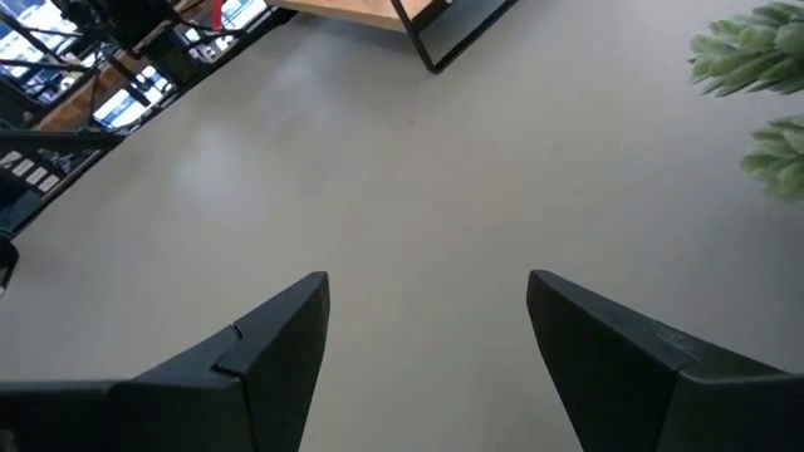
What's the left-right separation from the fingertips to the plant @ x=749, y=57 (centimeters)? right: 6 cm
